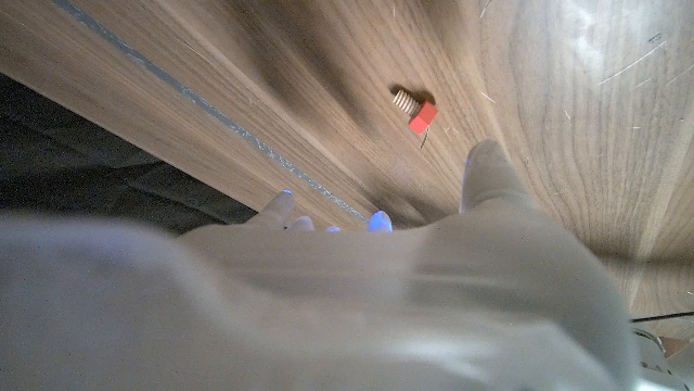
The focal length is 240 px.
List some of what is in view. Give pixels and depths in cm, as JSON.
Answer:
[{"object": "table", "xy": [564, 129], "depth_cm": 18.9}]

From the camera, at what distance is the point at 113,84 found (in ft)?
0.92

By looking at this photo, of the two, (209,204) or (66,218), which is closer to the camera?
(66,218)

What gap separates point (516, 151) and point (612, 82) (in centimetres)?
7.4

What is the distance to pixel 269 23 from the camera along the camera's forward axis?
17.4 cm

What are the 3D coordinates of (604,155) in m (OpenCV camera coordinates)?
(0.210, -0.037, 0.201)

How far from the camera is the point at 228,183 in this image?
0.46 metres

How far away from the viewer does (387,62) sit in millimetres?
177

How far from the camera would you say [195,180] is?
48.5 centimetres

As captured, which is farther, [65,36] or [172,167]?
[172,167]

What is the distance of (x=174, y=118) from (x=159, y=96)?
37 mm

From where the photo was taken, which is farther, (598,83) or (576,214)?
(576,214)

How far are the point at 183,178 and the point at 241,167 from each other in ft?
0.56

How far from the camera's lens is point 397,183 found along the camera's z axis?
31.5cm

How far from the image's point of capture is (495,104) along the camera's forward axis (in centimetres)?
18.6

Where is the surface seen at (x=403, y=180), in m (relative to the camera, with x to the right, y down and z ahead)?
(0.067, -0.027, 0.306)

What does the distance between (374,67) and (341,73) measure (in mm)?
28

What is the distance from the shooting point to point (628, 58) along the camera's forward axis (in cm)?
14.0
